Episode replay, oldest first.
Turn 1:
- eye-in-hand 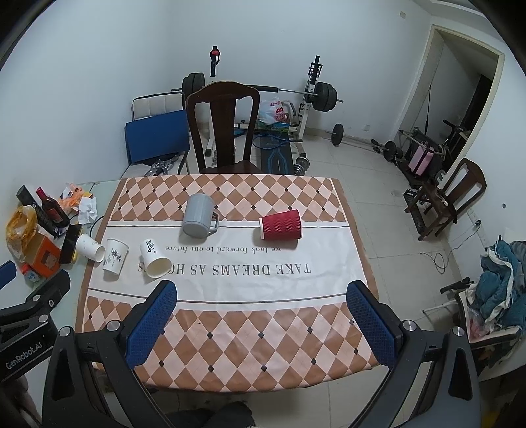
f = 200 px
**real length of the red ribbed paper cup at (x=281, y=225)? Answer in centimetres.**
Approximately 11.3 cm

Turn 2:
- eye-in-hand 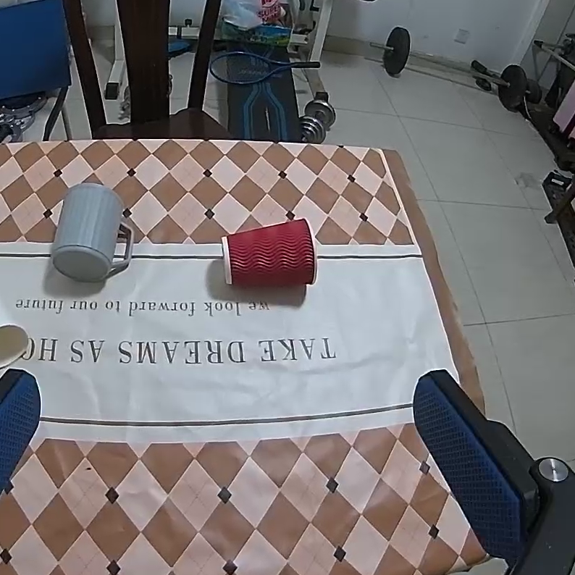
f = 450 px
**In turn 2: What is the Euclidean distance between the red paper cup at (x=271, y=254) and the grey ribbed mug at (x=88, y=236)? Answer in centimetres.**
Approximately 22.9 cm

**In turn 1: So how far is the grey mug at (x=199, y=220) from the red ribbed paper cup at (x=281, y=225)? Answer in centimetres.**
Approximately 22.5 cm

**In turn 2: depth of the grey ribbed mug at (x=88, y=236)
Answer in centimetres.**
Approximately 53.5 cm

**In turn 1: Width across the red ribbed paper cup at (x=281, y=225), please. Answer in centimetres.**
Approximately 8.1 cm

